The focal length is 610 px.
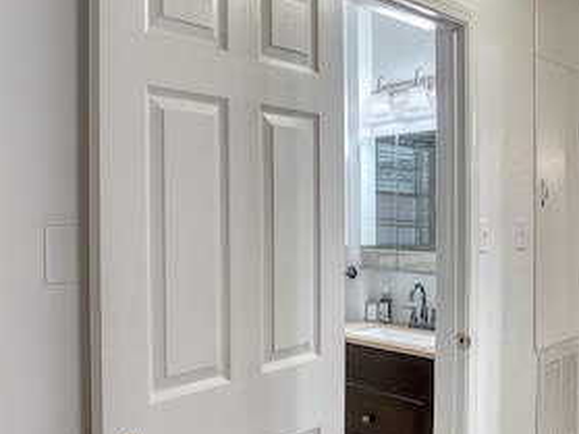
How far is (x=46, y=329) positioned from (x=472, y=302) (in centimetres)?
166

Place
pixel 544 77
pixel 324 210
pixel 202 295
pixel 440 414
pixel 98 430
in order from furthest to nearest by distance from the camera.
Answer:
pixel 544 77 > pixel 440 414 > pixel 324 210 > pixel 202 295 > pixel 98 430

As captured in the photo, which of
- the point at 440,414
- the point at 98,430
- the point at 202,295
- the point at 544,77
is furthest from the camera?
the point at 544,77

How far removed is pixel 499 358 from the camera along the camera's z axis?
99.2 inches

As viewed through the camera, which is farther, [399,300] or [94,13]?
[399,300]

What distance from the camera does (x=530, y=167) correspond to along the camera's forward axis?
8.96ft

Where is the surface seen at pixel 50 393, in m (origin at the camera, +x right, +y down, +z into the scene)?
(-0.46, 0.34, 1.12)

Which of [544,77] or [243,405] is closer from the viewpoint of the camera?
[243,405]

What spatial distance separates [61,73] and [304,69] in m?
0.61

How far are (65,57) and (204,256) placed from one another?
0.49 meters

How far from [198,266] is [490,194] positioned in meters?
1.54

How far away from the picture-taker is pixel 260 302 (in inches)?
54.8

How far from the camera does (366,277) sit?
3.39 metres

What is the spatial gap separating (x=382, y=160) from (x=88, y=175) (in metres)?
2.42

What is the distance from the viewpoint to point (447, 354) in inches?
93.3

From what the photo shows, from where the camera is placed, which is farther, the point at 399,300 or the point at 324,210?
the point at 399,300

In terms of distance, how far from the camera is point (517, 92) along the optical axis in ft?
8.67

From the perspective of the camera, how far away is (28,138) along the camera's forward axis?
109cm

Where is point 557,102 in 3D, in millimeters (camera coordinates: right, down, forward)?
(1135, -498, 2928)

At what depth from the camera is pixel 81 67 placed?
1175mm

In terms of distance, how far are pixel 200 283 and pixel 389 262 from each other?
2.16 meters

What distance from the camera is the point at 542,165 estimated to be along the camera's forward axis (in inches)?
111

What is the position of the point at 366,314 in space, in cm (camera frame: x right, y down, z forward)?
(38, 52, 334)
